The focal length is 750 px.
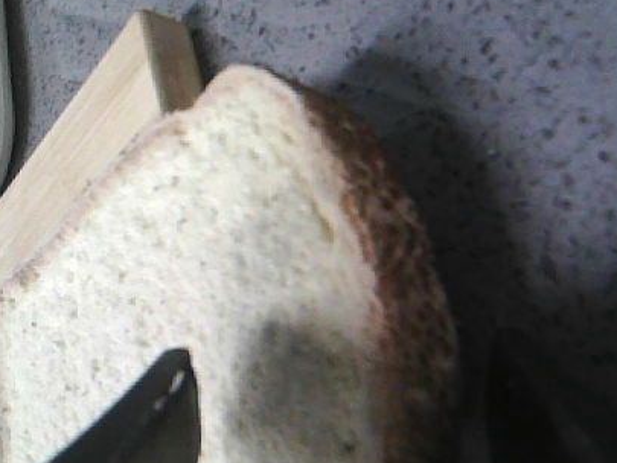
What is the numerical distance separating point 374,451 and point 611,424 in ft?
0.118

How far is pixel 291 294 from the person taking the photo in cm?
12.6

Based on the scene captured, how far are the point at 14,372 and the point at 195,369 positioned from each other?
0.377 ft

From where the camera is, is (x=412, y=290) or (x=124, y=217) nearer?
(x=412, y=290)

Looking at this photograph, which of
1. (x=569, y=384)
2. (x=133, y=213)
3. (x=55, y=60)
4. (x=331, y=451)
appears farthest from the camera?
(x=55, y=60)

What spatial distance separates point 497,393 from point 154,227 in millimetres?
82

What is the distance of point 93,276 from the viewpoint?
0.577ft

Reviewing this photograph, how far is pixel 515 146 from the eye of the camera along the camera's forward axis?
13.3cm

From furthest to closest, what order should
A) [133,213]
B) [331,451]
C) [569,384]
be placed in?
[133,213], [331,451], [569,384]

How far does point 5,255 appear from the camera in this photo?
0.267 m

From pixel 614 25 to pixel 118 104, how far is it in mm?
142

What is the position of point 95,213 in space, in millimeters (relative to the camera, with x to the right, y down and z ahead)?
(-50, -4, 179)

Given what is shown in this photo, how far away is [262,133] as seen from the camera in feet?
0.449

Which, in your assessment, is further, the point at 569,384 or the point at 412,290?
the point at 412,290

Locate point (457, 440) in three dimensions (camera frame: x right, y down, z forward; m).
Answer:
(0.023, 0.032, 0.118)

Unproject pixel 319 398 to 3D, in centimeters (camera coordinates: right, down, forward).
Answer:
(0.2, 2.6, 11.8)

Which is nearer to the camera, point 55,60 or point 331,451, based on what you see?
point 331,451

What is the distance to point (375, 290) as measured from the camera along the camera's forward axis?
0.369 feet

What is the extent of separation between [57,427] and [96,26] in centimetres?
15.6

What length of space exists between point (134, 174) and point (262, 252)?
0.050 meters

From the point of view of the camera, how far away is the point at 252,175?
137 mm

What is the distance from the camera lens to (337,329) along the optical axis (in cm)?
11.7

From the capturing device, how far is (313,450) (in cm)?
11.8
